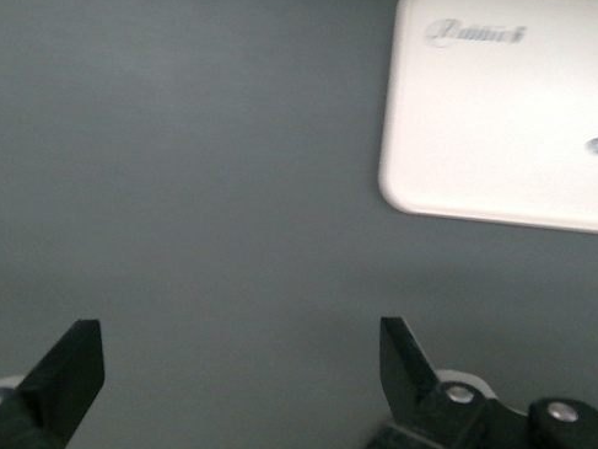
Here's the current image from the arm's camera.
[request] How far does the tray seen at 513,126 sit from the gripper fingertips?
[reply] about 37.6 cm
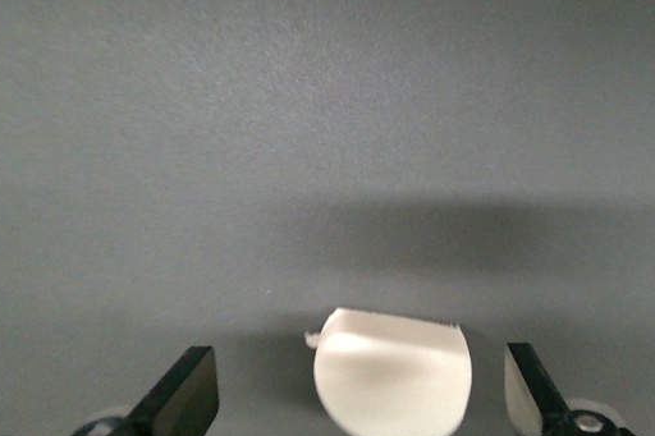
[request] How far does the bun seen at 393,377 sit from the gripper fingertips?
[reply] about 3.0 cm
